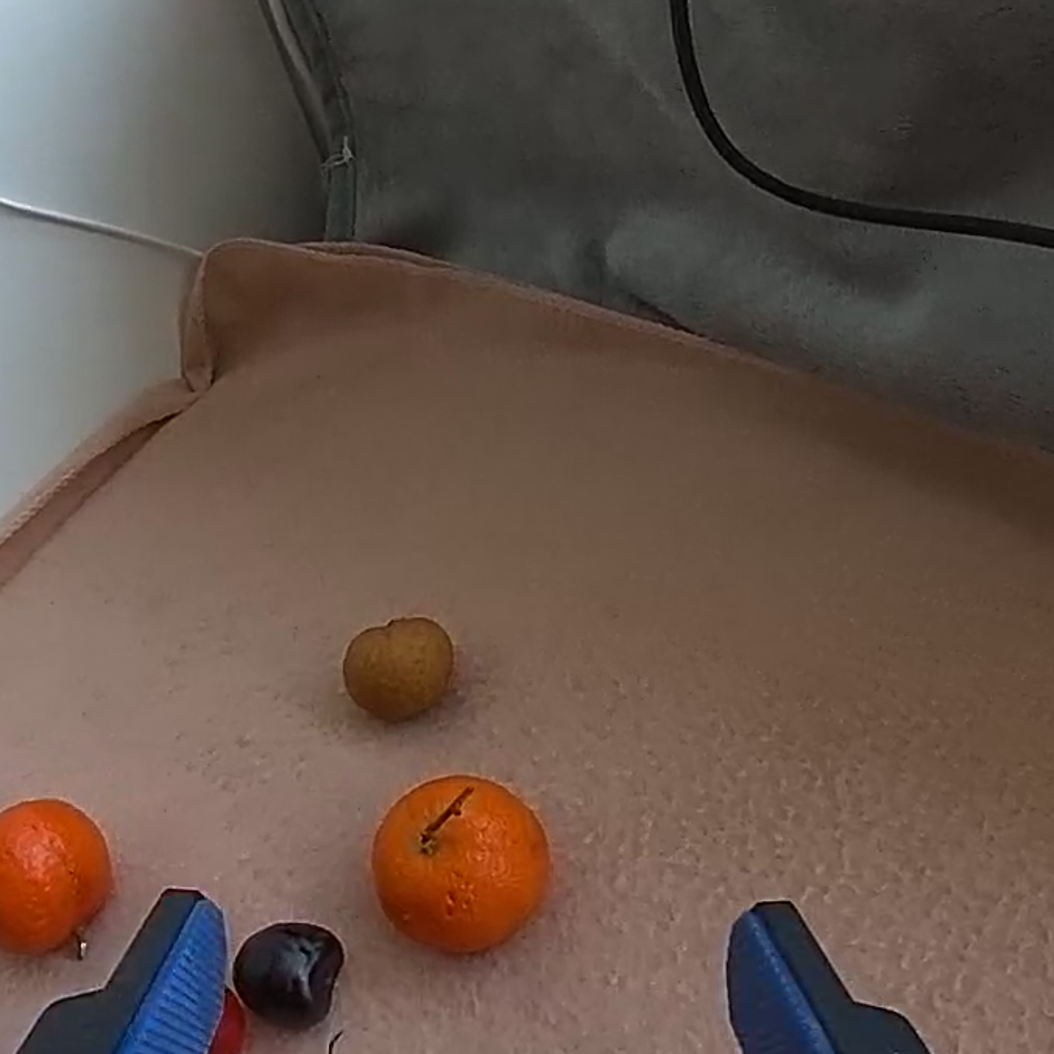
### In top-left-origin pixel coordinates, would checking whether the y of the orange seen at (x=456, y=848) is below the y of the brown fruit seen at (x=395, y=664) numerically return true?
no

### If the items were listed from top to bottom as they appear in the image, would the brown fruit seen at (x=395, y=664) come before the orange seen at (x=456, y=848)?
yes

